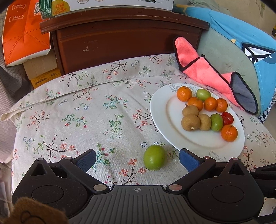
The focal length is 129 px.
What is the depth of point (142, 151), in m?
0.179
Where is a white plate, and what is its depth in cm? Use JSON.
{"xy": [160, 110], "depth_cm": 22.0}
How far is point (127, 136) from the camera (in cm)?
19.2
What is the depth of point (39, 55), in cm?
25.6
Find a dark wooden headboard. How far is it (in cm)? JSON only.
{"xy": [124, 39], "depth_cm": 27.4}
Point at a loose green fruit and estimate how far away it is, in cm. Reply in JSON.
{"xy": [154, 159], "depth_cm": 14.8}
